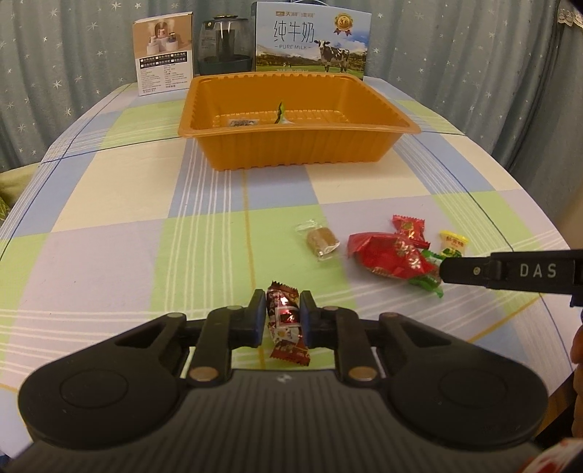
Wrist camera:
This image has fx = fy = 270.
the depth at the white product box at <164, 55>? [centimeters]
46.7 centimetres.
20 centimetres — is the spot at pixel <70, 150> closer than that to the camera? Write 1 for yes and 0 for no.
0
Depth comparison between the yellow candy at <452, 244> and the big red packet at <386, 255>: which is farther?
The yellow candy.
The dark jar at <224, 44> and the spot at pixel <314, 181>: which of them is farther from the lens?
The dark jar at <224, 44>.
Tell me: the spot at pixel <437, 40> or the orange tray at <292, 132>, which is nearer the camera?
The orange tray at <292, 132>.
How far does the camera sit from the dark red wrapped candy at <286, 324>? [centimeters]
13.6 centimetres.
